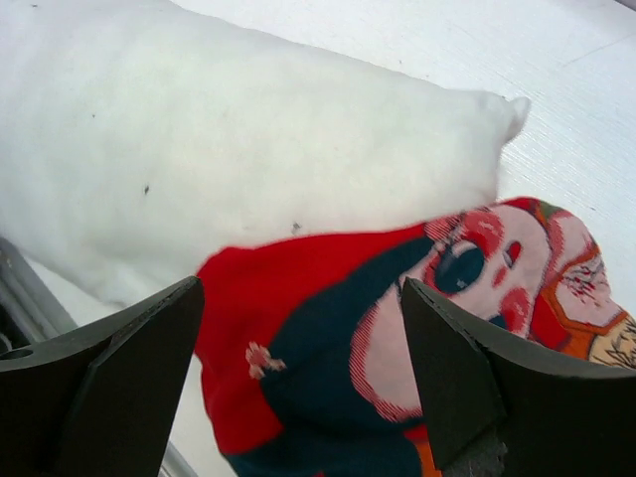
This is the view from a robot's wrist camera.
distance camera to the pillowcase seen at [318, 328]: 0.238 metres
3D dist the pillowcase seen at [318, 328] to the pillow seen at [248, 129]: 0.143 metres
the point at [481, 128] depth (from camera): 0.279 metres
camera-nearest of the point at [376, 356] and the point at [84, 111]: the point at [376, 356]
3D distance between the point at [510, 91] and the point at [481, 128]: 0.207 metres
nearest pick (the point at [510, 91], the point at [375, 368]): the point at [375, 368]
